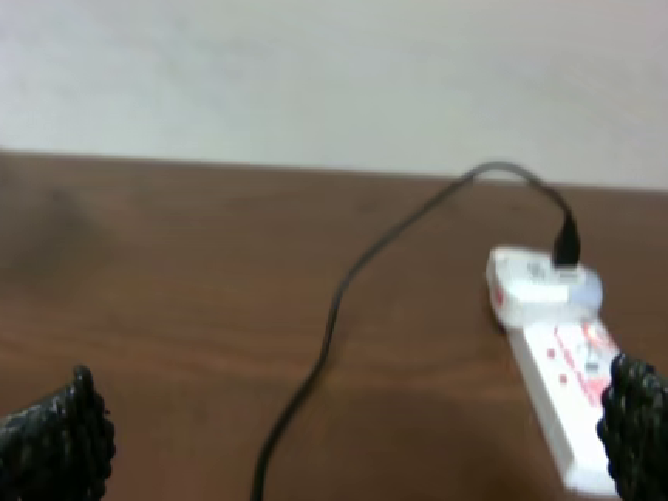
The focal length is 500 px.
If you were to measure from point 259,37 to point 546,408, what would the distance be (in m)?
0.457

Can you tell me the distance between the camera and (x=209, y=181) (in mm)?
578

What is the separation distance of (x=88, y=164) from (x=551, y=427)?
1.860 ft

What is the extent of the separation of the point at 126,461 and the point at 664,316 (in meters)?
0.399

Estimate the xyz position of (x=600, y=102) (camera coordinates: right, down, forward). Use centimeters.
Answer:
(30.3, -16.8, 55.6)

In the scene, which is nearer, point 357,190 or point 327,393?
point 327,393

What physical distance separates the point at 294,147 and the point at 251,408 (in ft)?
1.209

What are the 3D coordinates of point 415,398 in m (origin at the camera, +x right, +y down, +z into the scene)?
(0.052, 0.093, 0.318)

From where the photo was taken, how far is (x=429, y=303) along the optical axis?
1.306ft

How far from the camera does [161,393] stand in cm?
31.5

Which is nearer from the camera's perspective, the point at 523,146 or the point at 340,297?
the point at 340,297

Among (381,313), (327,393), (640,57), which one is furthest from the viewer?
(640,57)

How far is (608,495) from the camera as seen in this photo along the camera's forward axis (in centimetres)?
26.1

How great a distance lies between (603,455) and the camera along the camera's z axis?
0.806ft

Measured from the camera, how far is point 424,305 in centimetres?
39.8

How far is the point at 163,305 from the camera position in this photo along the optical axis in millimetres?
388

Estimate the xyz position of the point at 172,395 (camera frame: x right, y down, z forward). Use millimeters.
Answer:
(-100, 90, 314)

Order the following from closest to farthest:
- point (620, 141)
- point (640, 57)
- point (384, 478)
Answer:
1. point (384, 478)
2. point (640, 57)
3. point (620, 141)

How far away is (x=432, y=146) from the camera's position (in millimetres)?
594

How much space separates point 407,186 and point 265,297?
0.260 metres

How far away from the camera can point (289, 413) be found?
0.304 meters

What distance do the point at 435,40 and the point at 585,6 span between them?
0.157m

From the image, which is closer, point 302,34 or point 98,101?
point 302,34
